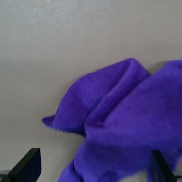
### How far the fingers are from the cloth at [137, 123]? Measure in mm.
Approximately 50 millimeters.

